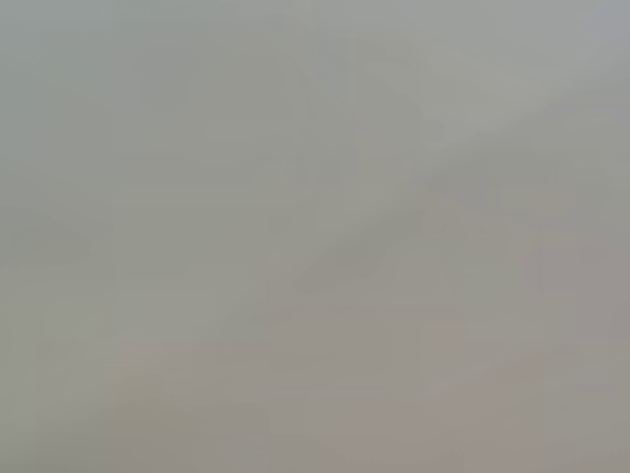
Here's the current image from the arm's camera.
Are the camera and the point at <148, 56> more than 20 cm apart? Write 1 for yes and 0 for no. 1
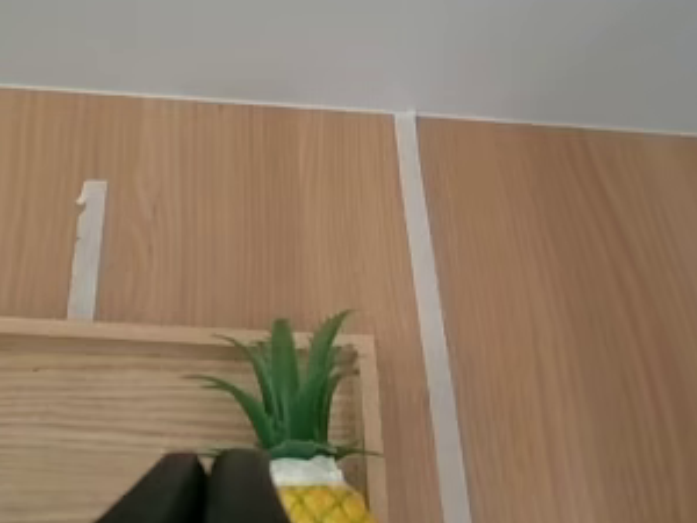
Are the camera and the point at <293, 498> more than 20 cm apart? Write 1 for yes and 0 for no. 1
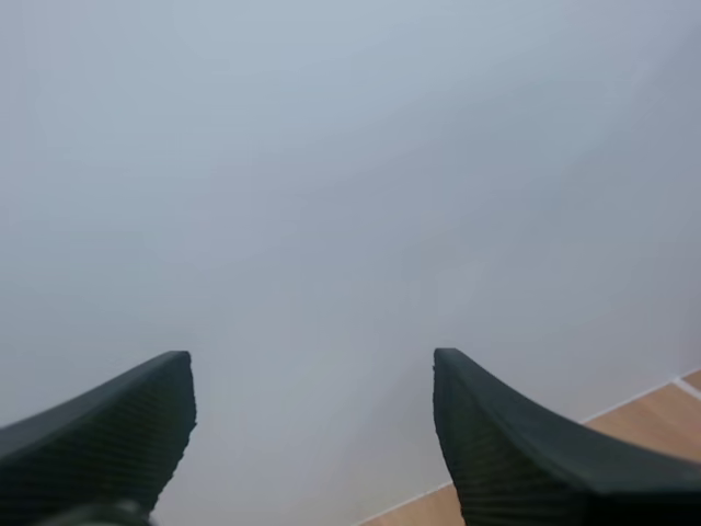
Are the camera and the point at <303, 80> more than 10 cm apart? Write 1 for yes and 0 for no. 1
